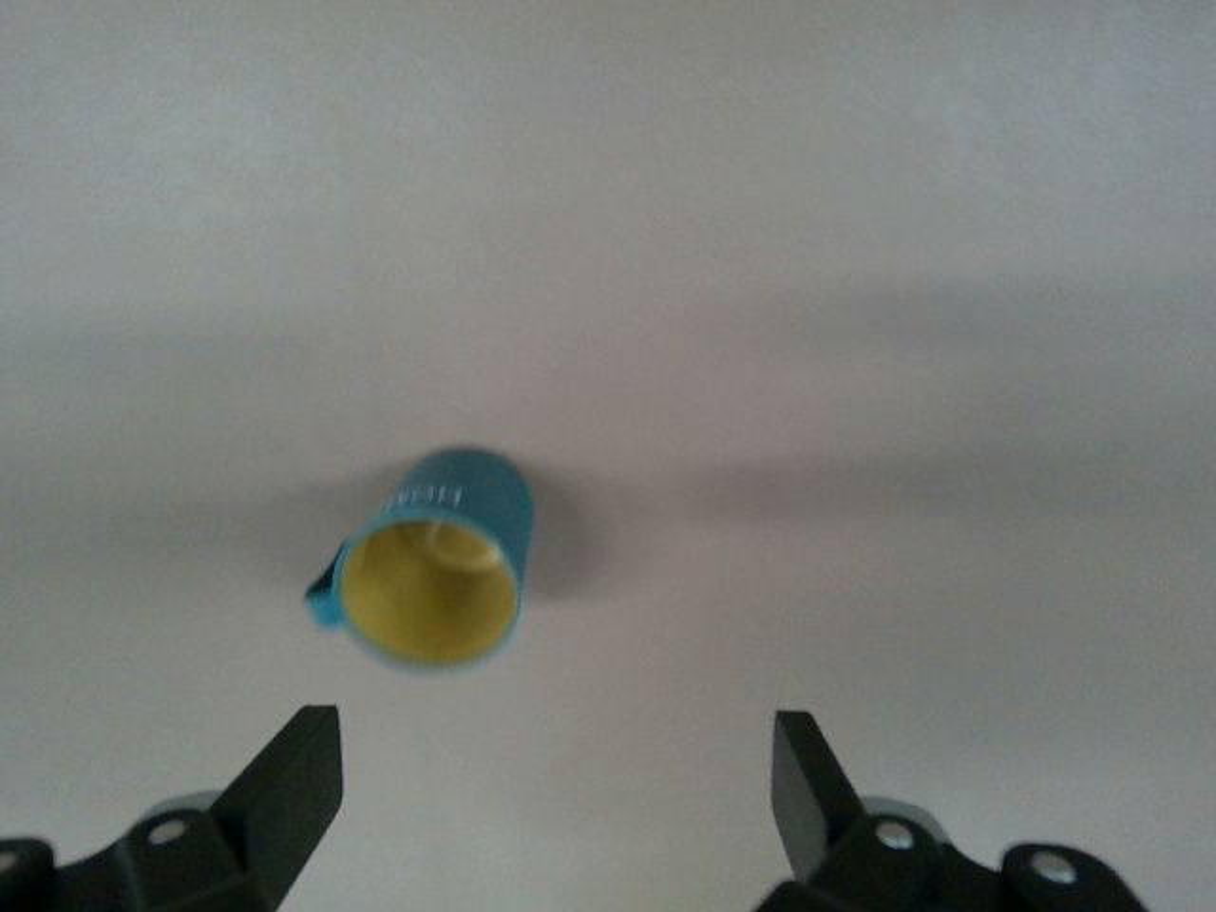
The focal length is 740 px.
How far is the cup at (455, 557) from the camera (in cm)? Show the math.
True span ≈ 11.1 cm
Edge pixels: (373, 647), (525, 482)
Apparent span = √((525 − 373)² + (647 − 482)²) = 224 px
Distance from the camera = focal length × true span ÷ apparent span = 740 × 11.1 ÷ 224 = 36.7 cm
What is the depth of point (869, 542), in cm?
41.5
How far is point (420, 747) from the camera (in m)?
0.463
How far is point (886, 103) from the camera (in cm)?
33.8
